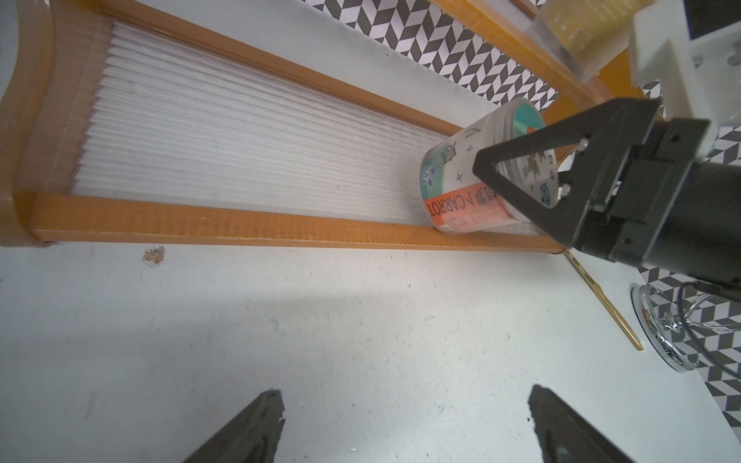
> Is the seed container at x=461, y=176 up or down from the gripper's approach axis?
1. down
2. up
2
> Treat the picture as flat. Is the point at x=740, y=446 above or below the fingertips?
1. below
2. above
1
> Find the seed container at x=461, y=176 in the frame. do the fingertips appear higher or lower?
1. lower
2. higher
1
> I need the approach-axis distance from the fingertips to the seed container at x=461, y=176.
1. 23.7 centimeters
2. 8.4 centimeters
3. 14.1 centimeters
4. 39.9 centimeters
3
